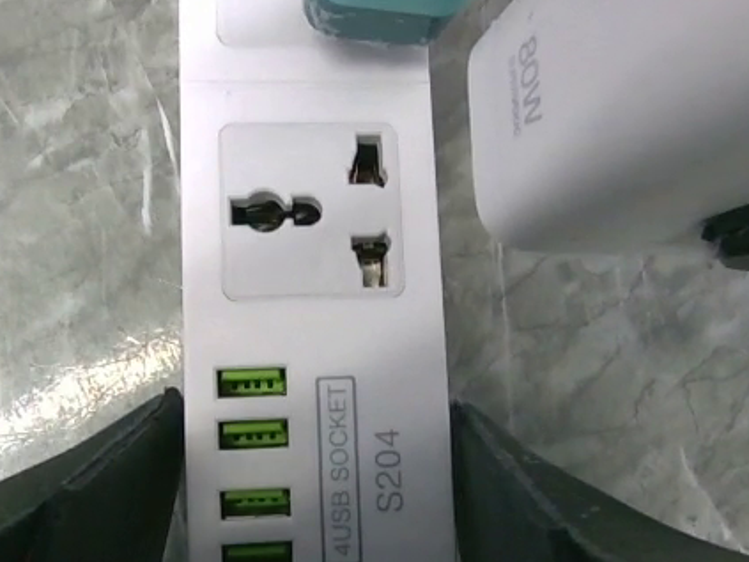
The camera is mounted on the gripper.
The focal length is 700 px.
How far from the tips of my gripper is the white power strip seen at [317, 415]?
2.3 cm
